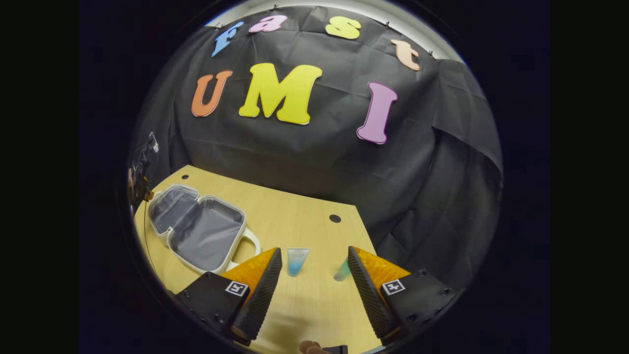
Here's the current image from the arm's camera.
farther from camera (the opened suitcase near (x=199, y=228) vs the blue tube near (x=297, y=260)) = the opened suitcase
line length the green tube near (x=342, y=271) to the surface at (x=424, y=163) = 0.776 m
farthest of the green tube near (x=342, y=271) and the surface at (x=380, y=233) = the surface at (x=380, y=233)
